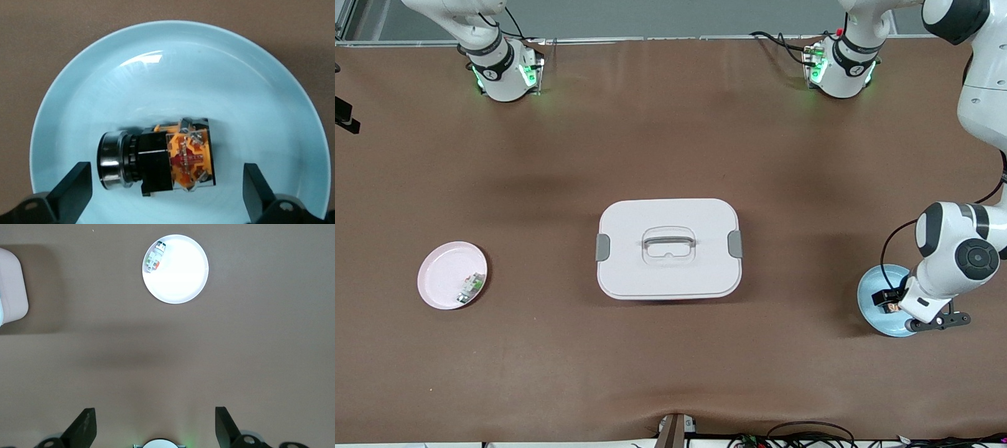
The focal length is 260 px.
quick one: wrist camera frame, up or down for the fingers to point at the orange switch at (162, 158)
Answer: up
How far back from the lens is the orange switch at (162, 158), in centimetres?
Answer: 14.6 cm
